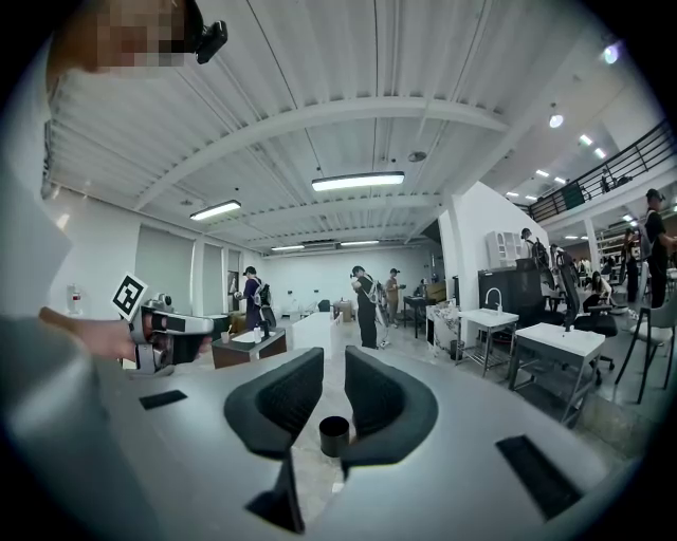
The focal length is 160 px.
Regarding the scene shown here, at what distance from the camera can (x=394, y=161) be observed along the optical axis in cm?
190.2

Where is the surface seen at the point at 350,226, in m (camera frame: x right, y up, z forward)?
(0.418, 1.197, 4.528)

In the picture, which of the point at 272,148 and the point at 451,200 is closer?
the point at 272,148

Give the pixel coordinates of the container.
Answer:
(335, 434)

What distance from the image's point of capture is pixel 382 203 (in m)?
2.902

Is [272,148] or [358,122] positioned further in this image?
[272,148]

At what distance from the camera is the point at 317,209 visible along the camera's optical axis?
3.098 meters

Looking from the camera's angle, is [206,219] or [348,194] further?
[206,219]

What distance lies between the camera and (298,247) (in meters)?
5.022

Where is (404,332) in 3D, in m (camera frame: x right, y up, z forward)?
(1.751, -1.653, 3.748)

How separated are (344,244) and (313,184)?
3.059 meters

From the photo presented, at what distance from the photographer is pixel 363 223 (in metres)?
4.323

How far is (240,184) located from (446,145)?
3.014m

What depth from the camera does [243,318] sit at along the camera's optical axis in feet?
13.151

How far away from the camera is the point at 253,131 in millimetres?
1155

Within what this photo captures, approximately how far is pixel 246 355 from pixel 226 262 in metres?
4.449

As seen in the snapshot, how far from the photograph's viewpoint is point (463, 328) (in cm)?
207.5

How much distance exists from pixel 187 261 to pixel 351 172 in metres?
4.411
